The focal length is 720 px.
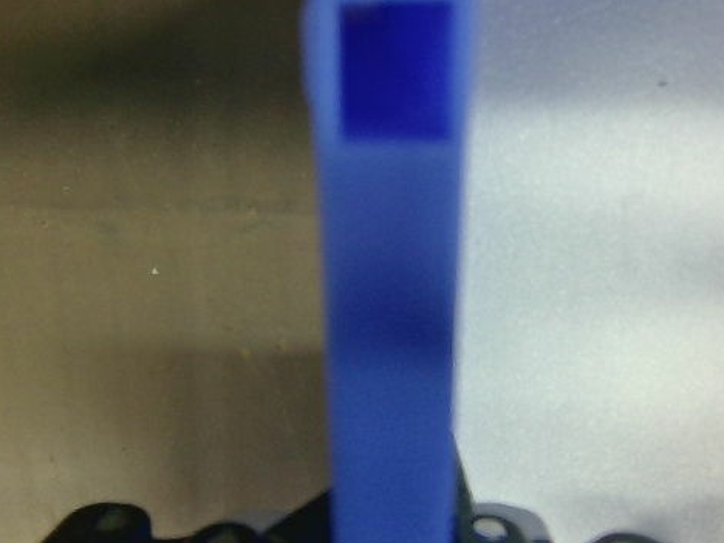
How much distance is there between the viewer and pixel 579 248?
201mm

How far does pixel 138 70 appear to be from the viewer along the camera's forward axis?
185mm

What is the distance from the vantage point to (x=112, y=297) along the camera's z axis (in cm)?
20.8

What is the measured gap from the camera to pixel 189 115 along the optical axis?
0.621ft

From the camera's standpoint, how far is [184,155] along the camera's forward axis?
193 mm
